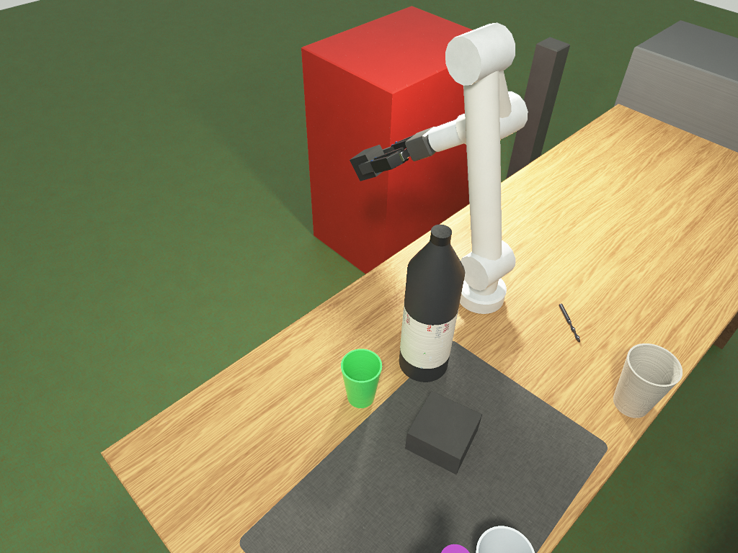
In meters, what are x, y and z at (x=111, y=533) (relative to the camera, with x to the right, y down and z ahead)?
(-0.691, 0.689, 1.566)

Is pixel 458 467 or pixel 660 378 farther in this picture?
pixel 660 378

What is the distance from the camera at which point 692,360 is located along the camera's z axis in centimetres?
106.6

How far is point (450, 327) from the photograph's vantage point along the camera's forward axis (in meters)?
0.932

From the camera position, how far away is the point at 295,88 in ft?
10.866

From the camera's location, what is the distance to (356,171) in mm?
1248

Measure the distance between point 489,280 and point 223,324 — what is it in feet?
4.170

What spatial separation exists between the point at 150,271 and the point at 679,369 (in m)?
1.905

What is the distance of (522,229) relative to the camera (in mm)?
1317

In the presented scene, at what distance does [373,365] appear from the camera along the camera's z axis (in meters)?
0.966

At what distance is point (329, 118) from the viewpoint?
1933 millimetres

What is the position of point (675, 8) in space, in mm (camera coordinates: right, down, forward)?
(2237, -1958, 4256)

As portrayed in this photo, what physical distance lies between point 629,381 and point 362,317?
0.479m

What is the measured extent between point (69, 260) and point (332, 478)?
1837mm

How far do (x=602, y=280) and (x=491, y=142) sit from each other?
0.451 meters

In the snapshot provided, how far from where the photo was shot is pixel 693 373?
77.48 inches

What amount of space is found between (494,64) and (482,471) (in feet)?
2.030

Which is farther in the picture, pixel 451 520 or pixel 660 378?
pixel 660 378

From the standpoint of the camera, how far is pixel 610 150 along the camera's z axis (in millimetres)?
1552

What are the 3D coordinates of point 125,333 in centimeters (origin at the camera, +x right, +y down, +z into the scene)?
(-85.2, 20.1, 204.5)
